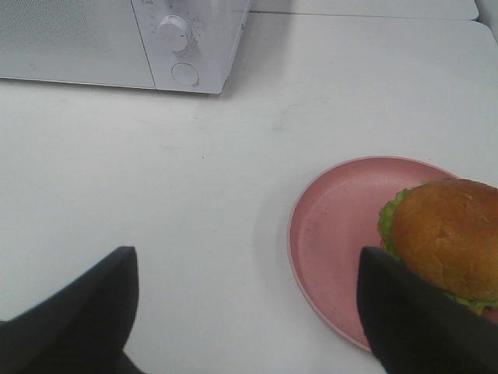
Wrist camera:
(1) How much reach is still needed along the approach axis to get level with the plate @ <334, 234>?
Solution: Roughly 239 mm ahead of the tips.
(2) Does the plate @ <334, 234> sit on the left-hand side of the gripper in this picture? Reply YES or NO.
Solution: NO.
